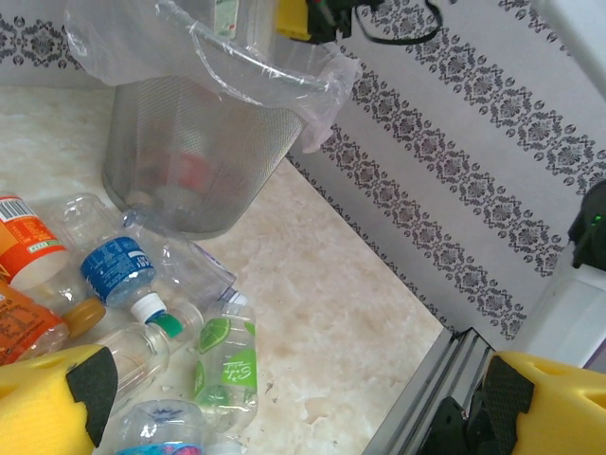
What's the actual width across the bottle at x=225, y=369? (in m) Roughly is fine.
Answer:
0.06 m
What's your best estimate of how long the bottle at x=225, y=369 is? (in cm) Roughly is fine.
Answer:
13 cm
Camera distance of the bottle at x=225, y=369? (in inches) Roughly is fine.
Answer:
14 in
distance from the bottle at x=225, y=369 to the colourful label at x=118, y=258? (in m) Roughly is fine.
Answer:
0.16 m
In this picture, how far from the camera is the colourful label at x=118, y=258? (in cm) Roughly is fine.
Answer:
38 cm
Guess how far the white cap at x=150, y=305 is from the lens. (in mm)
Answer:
382 mm
